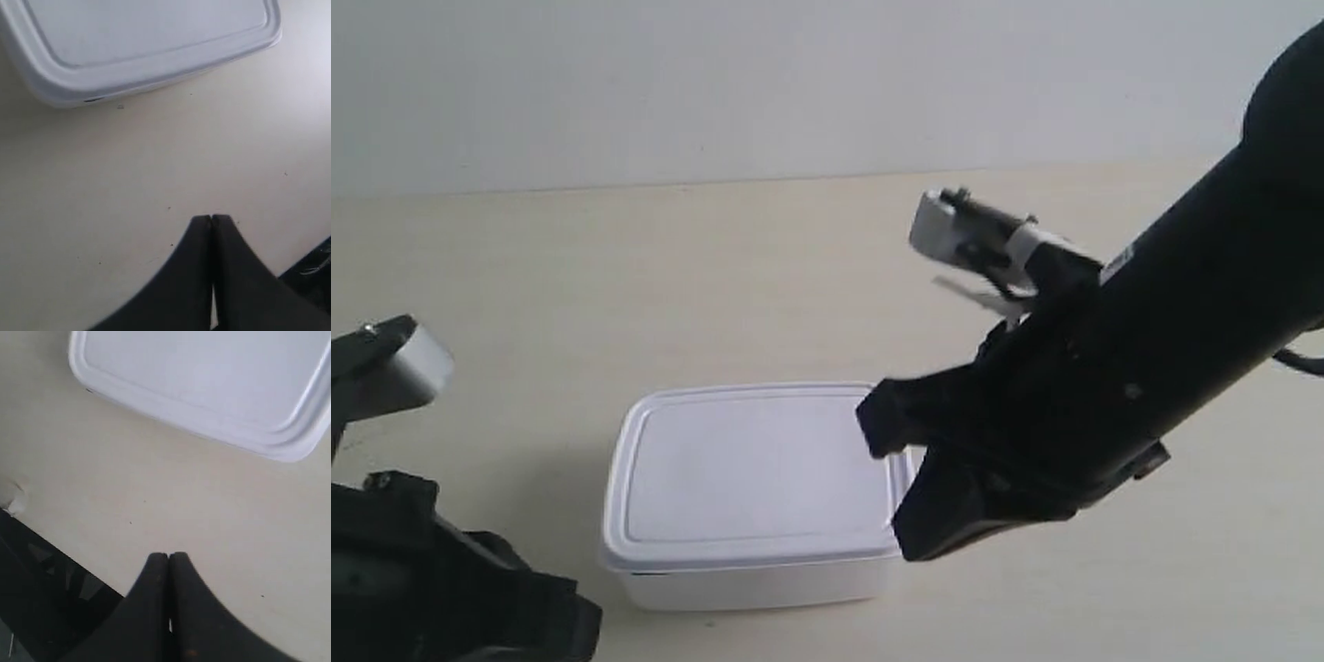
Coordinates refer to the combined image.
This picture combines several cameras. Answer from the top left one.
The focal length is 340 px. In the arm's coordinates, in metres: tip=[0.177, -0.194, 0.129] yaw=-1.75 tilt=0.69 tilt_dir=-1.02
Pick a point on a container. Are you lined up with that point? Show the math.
Container: at (147, 41)
Going straight down, the gripper lands at: (105, 208)
Offset right in the picture ≈ 0.008 m
Offset up in the picture ≈ 0.104 m
Picture right, in the arm's axes = (cos(yaw), sin(yaw)) = (cos(-1.75), sin(-1.75)) = (-0.178, -0.984)
Picture up, in the arm's axes = (-sin(yaw), cos(yaw)) = (0.984, -0.178)
Move = offset right * picture right + offset up * picture up = 0.008 * (-0.178, -0.984) + 0.104 * (0.984, -0.178) = (0.101, -0.026) m
New position = tip + move = (0.177, -0.194) + (0.101, -0.026) = (0.278, -0.220) m
Length of the move = sqrt(0.101^2 + (-0.026)^2) = 0.104 m
Lined up (within 0.02 m)? 0.104 >= 0.02, so no
